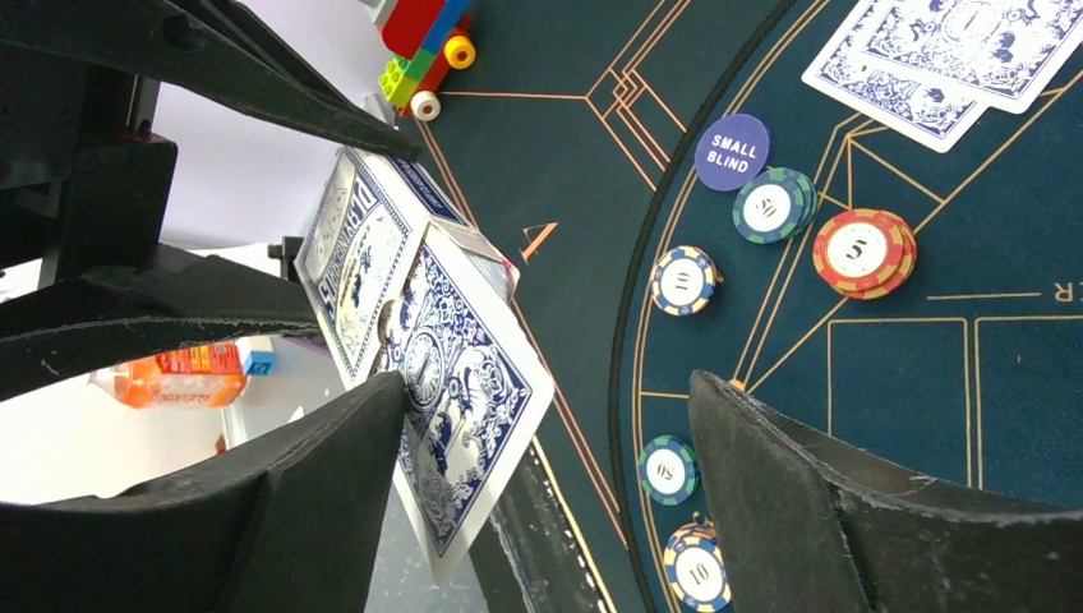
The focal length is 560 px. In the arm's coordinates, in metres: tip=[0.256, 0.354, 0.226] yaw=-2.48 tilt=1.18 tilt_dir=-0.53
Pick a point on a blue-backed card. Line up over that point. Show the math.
Blue-backed card: at (456, 348)
Going straight down, the gripper lands at: (544, 412)
Gap right in the picture ≈ -0.002 m
Gap up in the picture ≈ 0.014 m
Picture right, in the arm's axes = (cos(yaw), sin(yaw)) = (cos(-2.48), sin(-2.48)) = (-0.789, -0.614)
Picture up, in the arm's axes = (-sin(yaw), cos(yaw)) = (0.614, -0.789)
Move = gap right × picture right + gap up × picture up = -0.002 × (-0.789, -0.614) + 0.014 × (0.614, -0.789) = (0.010, -0.010) m
Goal = tip + move = (0.256, 0.354) + (0.010, -0.010) = (0.266, 0.344) m
Distance to move = √(0.010² + (-0.010)²) = 0.014 m
Lined up before moving (within 0.02 m)? 0.014 < 0.02, so yes
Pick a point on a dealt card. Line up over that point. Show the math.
Dealt card: at (915, 107)
Going straight down, the gripper lands at: (544, 412)
Gap right in the picture ≈ 0.074 m
Gap up in the picture ≈ 0.152 m
Picture right, in the arm's axes = (cos(yaw), sin(yaw)) = (cos(-2.48), sin(-2.48)) = (-0.789, -0.614)
Picture up, in the arm's axes = (-sin(yaw), cos(yaw)) = (0.614, -0.789)
Move = gap right × picture right + gap up × picture up = 0.074 × (-0.789, -0.614) + 0.152 × (0.614, -0.789) = (0.035, -0.165) m
Goal = tip + move = (0.256, 0.354) + (0.035, -0.165) = (0.291, 0.189) m
Distance to move = √(0.035² + (-0.165)²) = 0.169 m
Lined up before moving (within 0.02 m)? 0.169 ≥ 0.02, so no
